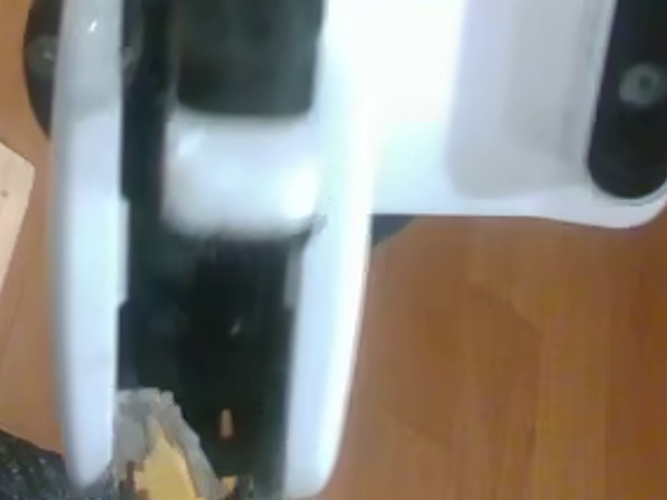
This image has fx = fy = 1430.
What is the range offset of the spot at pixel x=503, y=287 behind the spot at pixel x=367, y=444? Measured from the camera, the spot at pixel x=503, y=287 sits behind the spot at pixel x=367, y=444 by 0.36 meters.
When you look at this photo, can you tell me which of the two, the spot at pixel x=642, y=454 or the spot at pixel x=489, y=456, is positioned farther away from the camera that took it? In this photo, of the spot at pixel x=642, y=454 and the spot at pixel x=489, y=456, the more distant one is the spot at pixel x=642, y=454.
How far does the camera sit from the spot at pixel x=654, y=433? The camera is separated from the spot at pixel x=654, y=433 by 2.64 meters.
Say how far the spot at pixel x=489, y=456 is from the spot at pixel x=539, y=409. The real-world distance between the spot at pixel x=489, y=456 and the spot at pixel x=539, y=409 is approximately 0.17 meters.
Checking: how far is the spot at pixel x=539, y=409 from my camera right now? The spot at pixel x=539, y=409 has a depth from the camera of 2.38 meters.
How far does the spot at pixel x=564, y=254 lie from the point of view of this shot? The distance from the camera to the spot at pixel x=564, y=254 is 2.57 meters.
